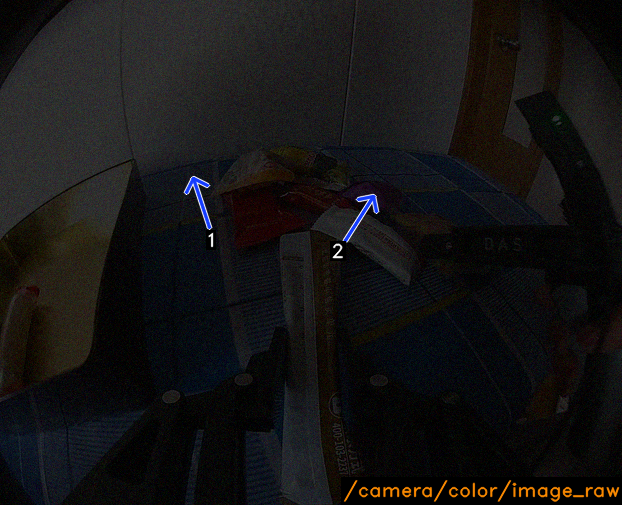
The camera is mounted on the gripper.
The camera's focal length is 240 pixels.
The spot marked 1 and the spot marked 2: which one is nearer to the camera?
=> the spot marked 2
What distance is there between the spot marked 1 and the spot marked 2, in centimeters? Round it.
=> 23cm
